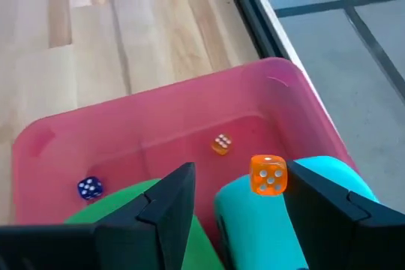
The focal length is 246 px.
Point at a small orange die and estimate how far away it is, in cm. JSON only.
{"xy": [268, 175], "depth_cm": 9.9}
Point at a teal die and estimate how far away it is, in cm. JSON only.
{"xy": [259, 224], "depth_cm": 11.4}
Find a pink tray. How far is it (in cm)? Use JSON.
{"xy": [169, 89], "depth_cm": 16.0}
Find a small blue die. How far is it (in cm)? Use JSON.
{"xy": [90, 187], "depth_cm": 18.3}
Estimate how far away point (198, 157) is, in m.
0.210
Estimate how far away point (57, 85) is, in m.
0.230
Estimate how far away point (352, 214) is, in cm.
6.1
